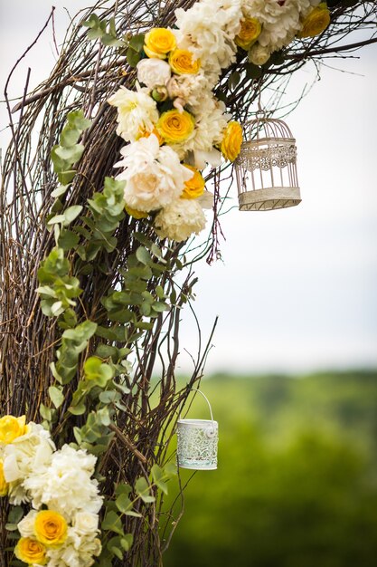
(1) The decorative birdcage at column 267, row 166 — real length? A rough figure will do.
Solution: Around 0.2 m
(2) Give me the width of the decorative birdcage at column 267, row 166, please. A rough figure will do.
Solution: Around 0.1 m
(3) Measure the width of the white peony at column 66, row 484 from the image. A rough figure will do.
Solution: Around 0.1 m
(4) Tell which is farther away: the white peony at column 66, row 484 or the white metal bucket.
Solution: The white metal bucket
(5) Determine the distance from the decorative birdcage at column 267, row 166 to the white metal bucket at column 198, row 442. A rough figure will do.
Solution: Around 0.6 m
